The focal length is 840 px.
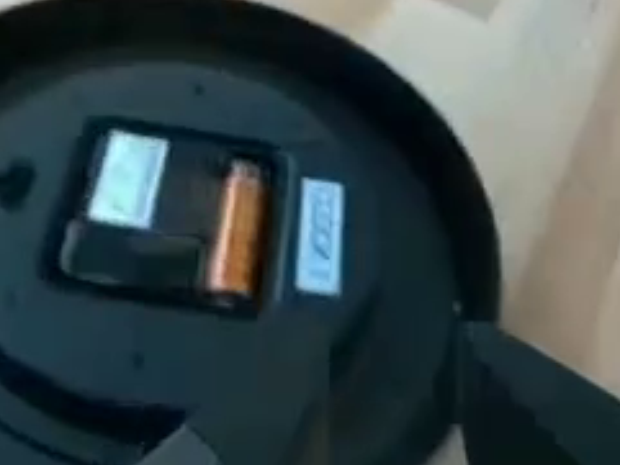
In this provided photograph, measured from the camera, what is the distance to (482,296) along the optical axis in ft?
0.870

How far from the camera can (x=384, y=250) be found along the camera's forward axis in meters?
0.263

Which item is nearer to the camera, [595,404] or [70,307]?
[595,404]

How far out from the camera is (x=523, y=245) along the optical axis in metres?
0.314

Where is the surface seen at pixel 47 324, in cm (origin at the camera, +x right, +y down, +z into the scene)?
(-7.0, 2.5, 22.4)

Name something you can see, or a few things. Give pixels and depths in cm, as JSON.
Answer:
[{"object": "pale metal contact", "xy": [119, 175], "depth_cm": 25.6}, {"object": "battery", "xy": [232, 229], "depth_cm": 25.0}]

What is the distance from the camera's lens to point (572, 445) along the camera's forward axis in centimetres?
7.1

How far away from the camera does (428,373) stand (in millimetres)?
245

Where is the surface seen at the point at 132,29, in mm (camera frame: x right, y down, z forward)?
(-65, -74, 303)

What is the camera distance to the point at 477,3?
0.392 metres

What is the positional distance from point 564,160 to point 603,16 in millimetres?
104

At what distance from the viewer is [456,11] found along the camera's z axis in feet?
1.270

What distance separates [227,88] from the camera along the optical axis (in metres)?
0.287

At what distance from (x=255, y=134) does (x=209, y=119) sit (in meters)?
0.017

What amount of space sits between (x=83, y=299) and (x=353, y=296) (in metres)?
0.076

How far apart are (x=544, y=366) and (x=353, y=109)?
218 millimetres

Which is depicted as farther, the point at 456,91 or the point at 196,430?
the point at 456,91

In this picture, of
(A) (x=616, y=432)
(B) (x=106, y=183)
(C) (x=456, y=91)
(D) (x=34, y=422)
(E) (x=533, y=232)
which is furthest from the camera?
(C) (x=456, y=91)
